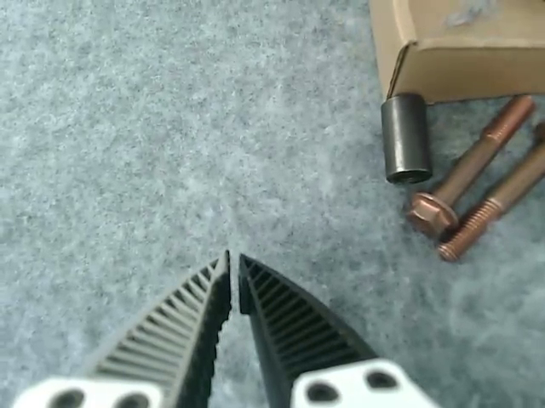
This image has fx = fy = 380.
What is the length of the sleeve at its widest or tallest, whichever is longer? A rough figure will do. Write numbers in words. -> four centimetres
